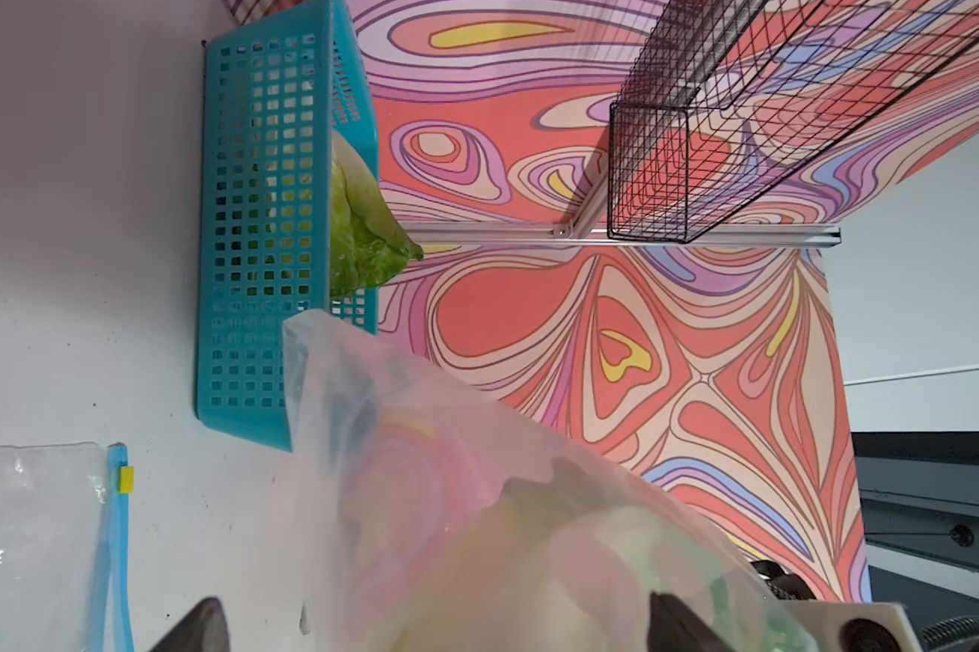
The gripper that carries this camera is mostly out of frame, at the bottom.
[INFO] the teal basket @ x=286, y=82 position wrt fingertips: Left: 0.108 m, up: 0.081 m, forward: 0.341 m.
